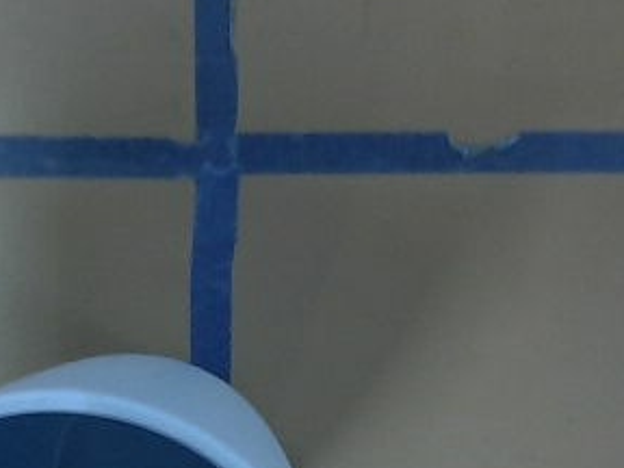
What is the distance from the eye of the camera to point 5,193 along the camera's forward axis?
234 millimetres

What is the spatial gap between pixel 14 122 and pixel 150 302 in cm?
5.3

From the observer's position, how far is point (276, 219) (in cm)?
23.9

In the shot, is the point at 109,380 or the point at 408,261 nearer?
the point at 109,380

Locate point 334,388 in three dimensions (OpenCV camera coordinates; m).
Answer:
(0.005, 0.038, 0.249)

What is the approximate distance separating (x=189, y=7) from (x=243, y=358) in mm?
84

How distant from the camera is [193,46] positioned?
0.752 ft

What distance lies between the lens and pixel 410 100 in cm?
23.5

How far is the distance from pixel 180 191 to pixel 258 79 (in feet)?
0.104

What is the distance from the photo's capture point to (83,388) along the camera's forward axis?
0.167 m

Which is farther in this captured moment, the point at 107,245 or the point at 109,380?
the point at 107,245

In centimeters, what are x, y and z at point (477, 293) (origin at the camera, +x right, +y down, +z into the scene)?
(4.0, 1.4, 24.5)

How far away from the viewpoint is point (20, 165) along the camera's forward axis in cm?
23.3

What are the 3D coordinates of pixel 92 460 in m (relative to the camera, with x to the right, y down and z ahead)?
(-0.053, 0.054, 0.238)

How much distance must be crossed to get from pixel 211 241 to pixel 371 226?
0.038m

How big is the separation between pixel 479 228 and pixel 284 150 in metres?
0.050

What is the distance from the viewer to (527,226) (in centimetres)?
24.2

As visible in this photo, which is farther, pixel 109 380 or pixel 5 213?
pixel 5 213

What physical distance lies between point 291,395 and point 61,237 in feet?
0.222

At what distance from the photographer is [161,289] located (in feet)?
0.792

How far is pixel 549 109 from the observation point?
9.32 inches
